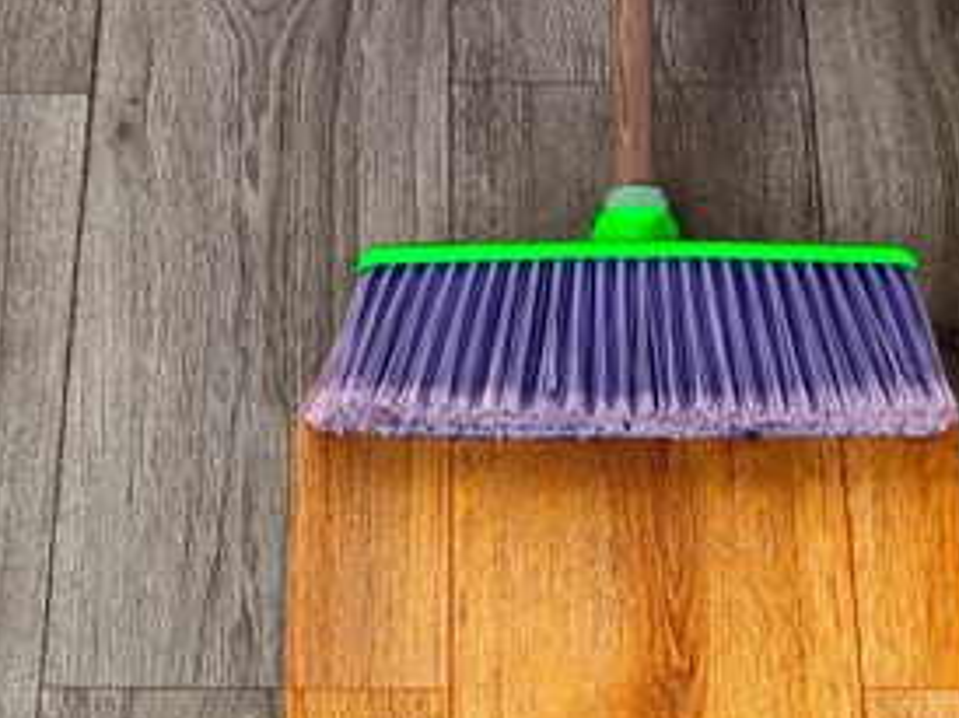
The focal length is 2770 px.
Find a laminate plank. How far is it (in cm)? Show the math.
Location: (568, 159)
Edges: (456, 155), (813, 162)
Span in pixels = √((813 − 456)² + (162 − 155)²) = 357 px
Real span ≈ 19.2 cm
Distance from the camera = focal length × real span ÷ span in pixels = 2770 × 19.2 ÷ 357 = 149.0 cm
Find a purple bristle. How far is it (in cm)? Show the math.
Location: (635, 351)
Edges: (334, 351), (936, 351)
Span in pixels = 936 − 334 = 602 px
Real span ≈ 29.6 cm
Distance from the camera = focal length × real span ÷ span in pixels = 2770 × 29.6 ÷ 602 = 136.2 cm
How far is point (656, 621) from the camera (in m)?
1.387
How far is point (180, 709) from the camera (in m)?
1.376
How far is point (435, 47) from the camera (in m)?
1.528
